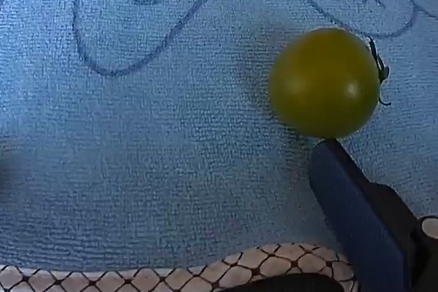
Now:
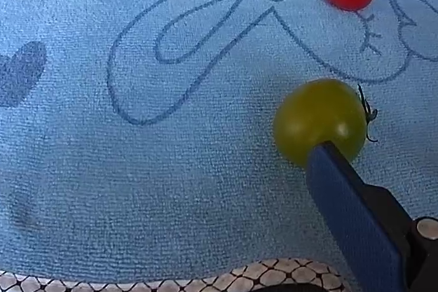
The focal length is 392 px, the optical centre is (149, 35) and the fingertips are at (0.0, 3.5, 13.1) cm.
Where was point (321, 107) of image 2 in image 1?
[327, 62]
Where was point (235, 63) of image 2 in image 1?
[222, 7]
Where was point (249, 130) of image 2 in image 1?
[239, 85]
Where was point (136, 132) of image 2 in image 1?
[106, 84]
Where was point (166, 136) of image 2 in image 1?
[141, 90]
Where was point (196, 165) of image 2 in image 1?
[177, 127]
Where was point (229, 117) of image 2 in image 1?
[215, 69]
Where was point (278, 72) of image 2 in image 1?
[272, 19]
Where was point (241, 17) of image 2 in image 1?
out of view
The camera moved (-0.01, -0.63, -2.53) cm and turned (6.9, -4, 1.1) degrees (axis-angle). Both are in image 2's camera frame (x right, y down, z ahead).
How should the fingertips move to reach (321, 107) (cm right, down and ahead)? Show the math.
Same point in image 1: (327, 62)
Lens distortion: large, but it has little effect on this depth
Corrected for the turn = (327, 62) rotated by (-6.9, 4, -1.1) degrees = (365, 108)
Shift in x = 365 − 321 = 44 px
Pixels from centre = 365 − 149 = 216 px
Depth = (focal length × move right − pixels from centre × move ahead) / shift = (392 × (-0.01) − 216 × (-2.53)) / 44 = (-3.92 − (-546.48)) / 44 = 542.56 / 44 = 12.3 cm
Right of the camera ≈ 5.9 cm
Down from the camera ≈ 2.4 cm
From the fingertips = (right, down, depth) − fingertips = (5.9, 2.4, 12.3) − (0.0, 3.5, 13.1) = (5.9, -1.1, -0.8) cm
Between the fingers? no
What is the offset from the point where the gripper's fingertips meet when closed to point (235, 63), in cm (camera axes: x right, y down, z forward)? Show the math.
Same point in image 1: (222, 7)
Lens distortion: too large to triangulate
Estimated depth ≈ 17.3 cm
Right of the camera = (x − centre x) × depth / focal length = (235 − 149) × 17.3 / 392 = 3.8 cm
Down from the camera = (y − centre y) × depth / focal length = (63 − 35) × 17.3 / 392 = 1.2 cm
From the fingertips = (right, down, depth) − fingertips = (3.8, 1.2, 17.3) − (0.0, 3.5, 13.1) = (3.8, -2.3, 4.2) cm
Between the fingers? no
